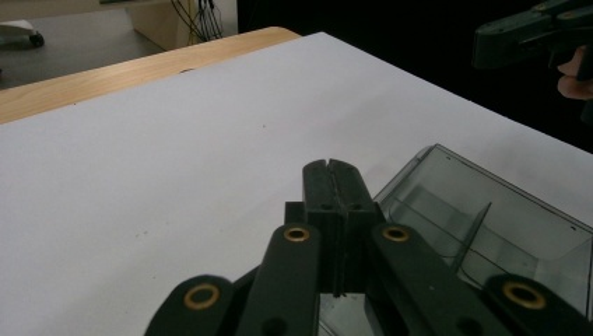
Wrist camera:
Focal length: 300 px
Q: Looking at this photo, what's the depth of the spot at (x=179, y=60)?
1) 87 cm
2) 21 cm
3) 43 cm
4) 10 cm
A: 3
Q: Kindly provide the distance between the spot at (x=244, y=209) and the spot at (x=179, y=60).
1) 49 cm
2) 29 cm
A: 2
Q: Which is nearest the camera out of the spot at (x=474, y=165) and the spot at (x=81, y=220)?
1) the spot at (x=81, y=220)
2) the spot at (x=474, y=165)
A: 1
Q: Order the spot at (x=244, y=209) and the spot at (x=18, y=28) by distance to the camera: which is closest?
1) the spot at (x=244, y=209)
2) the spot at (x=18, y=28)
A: 1
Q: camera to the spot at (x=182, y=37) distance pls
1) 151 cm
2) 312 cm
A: 1
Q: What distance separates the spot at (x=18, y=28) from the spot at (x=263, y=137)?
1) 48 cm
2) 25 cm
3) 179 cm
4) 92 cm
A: 3
